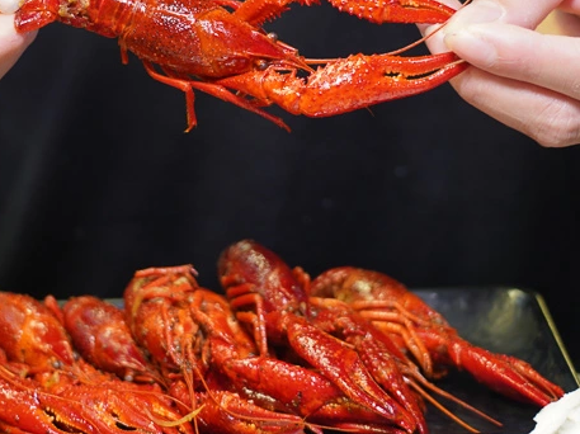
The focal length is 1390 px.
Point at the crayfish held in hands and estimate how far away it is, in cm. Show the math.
Position in the image: (240, 37)
Opposite edges: (19, 10), (461, 67)
Span in pixels = sqrt((461 - 19)^2 + (67 - 10)^2) = 446 px
Actual span: about 17.0 cm
Depth = focal length * actual span / span in pixels = 1390 * 17.0 / 446 = 53.0 cm
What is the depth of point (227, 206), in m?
0.65
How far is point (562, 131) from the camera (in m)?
0.48
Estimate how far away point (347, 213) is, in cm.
64.8
